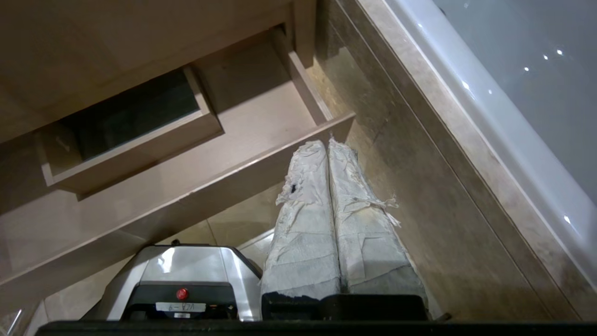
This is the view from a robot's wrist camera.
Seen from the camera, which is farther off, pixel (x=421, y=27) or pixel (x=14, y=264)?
Depth comparison of pixel (x=421, y=27) and pixel (x=14, y=264): the farther is pixel (x=14, y=264).
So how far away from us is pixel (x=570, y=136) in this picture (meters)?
Pixel (x=570, y=136) is at a depth of 0.849 m.
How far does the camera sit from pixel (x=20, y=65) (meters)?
The distance from the camera to pixel (x=20, y=65) is 0.532 m.
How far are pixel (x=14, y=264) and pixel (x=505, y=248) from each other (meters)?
From pixel (x=14, y=264) to pixel (x=505, y=248) it is 1.123 m.
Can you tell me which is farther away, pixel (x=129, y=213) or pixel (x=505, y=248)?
In this photo, of pixel (x=129, y=213) and pixel (x=505, y=248), the more distant one is pixel (x=129, y=213).
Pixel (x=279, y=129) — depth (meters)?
The distance from the camera to pixel (x=279, y=129) comes out to 0.862 m.
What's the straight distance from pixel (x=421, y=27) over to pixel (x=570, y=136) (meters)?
The actual distance between pixel (x=421, y=27) and pixel (x=570, y=136) is close to 0.662 m.
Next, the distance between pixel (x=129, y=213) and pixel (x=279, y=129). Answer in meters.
From pixel (x=129, y=213) to pixel (x=279, y=129) it is 0.465 m.
